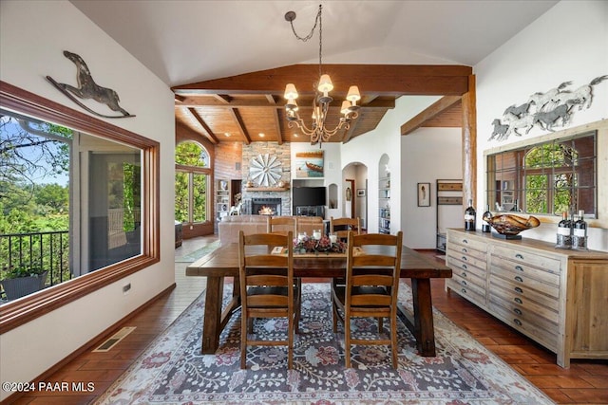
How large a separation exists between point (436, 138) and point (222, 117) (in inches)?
230

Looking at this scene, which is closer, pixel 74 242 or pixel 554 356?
pixel 554 356

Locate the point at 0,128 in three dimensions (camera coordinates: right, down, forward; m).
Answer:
(-2.23, -0.54, 1.67)

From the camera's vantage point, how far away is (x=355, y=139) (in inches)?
313

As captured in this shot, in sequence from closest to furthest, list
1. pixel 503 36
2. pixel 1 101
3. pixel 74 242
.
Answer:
pixel 1 101 → pixel 74 242 → pixel 503 36

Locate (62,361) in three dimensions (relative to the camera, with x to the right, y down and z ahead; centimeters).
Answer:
(-188, 124, 176)

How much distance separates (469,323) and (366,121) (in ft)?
19.1

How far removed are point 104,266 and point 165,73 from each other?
2.44 metres

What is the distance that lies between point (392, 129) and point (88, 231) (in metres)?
6.22

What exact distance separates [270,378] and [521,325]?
229 centimetres

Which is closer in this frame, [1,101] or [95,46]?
[1,101]

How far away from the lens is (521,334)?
87.7 inches

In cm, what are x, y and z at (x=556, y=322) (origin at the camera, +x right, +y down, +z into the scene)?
(200, 95, 180)

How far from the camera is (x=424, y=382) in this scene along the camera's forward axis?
163cm

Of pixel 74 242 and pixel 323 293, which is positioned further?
pixel 323 293

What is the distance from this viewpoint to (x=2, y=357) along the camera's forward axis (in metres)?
1.41

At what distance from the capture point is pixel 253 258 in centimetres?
163

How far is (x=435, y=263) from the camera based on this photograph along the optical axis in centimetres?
199

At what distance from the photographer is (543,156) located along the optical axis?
95.3 inches

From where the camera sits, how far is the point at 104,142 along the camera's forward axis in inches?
97.3

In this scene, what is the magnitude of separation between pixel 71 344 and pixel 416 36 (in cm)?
497

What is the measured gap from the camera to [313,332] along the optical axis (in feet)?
7.27

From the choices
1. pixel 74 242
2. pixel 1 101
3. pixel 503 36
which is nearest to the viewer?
pixel 1 101
